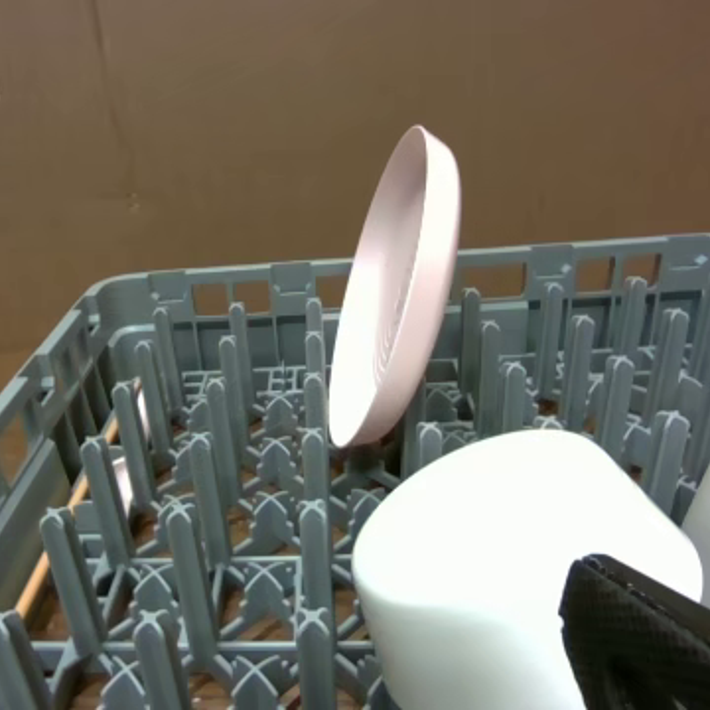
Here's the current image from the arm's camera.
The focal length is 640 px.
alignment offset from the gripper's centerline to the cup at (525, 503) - right by 85 mm / down by 60 mm
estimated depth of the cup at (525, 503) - 207 mm
